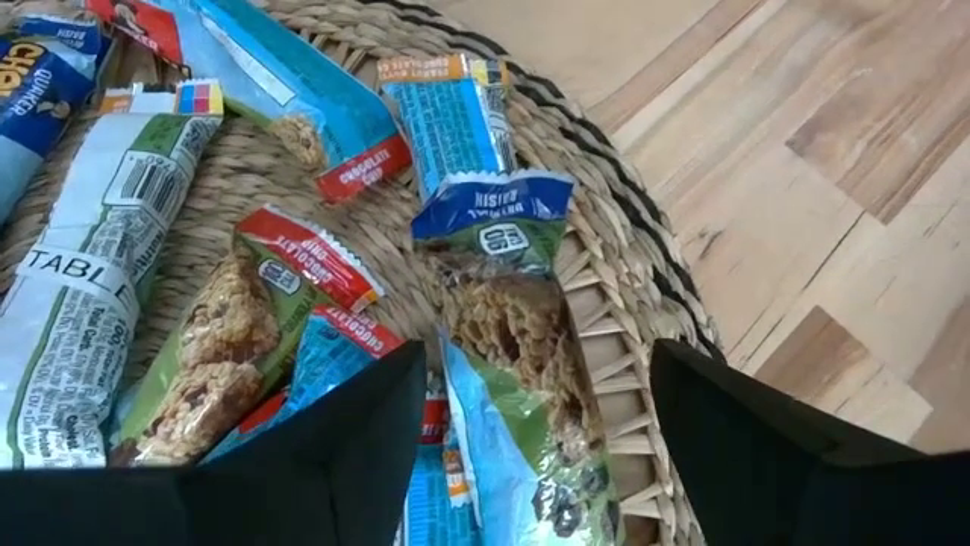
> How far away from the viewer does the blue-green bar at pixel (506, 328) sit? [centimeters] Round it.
11 cm.
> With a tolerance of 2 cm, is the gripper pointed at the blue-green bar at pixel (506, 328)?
Yes.
